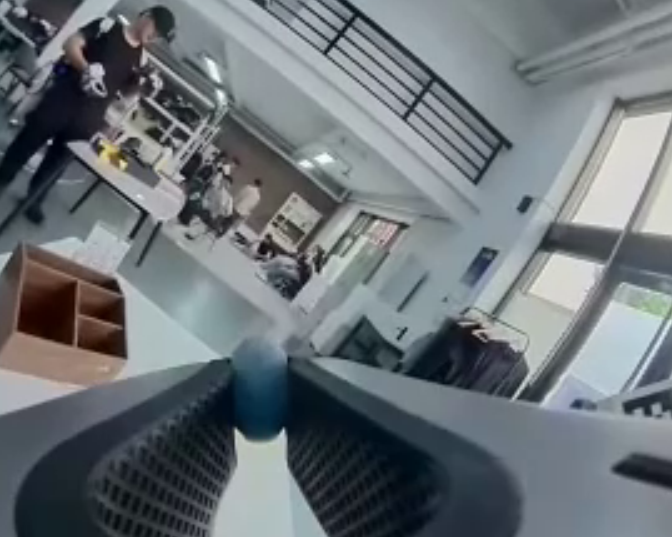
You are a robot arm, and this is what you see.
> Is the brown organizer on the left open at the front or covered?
Open at the front
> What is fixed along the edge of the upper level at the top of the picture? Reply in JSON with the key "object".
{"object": "black metal railing"}
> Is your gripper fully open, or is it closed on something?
Closed on something
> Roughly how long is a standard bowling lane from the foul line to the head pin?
About 18 metres (60 feet)
> Find the distance between the spot at (61, 318) and the camera. (Unit: m)
0.49 m.
> Please report the distance between the lens and pixel (493, 61). (Unit: m)
The camera is 4.63 m from pixel (493, 61).
> Out of pixel (488, 208) and pixel (113, 148), which one is the farther away?
It's pixel (488, 208).
